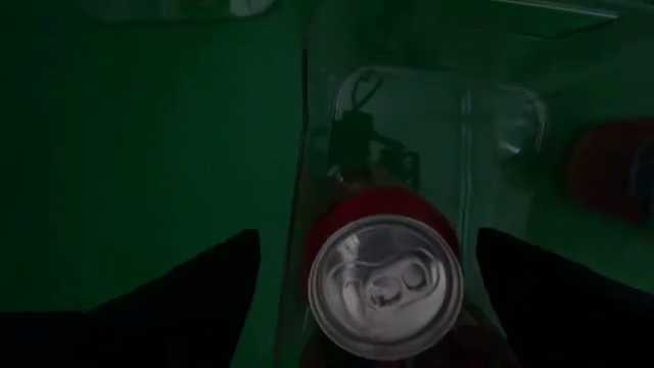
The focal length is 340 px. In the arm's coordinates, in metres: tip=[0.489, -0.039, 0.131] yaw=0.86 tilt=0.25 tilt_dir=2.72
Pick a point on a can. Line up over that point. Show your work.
Can: pixel (384, 279)
Where the gripper would land: (360, 235)
Gap right in the picture ≈ 0.009 m
Gap up in the picture ≈ -0.016 m
Picture right, in the arm's axes = (cos(yaw), sin(yaw)) = (cos(0.86), sin(0.86)) = (0.652, 0.758)
Picture up, in the arm's axes = (-sin(yaw), cos(yaw)) = (-0.758, 0.652)
Move = gap right · picture right + gap up · picture up = 0.009 · (0.652, 0.758) + (-0.016) · (-0.758, 0.652) = (0.018, -0.004) m
New position = tip + move = (0.489, -0.039) + (0.018, -0.004) = (0.507, -0.043) m
Distance to move = √(0.018² + (-0.004)²) = 0.018 m
Lined up before the move (within 0.02 m)? 0.018 < 0.02, so yes
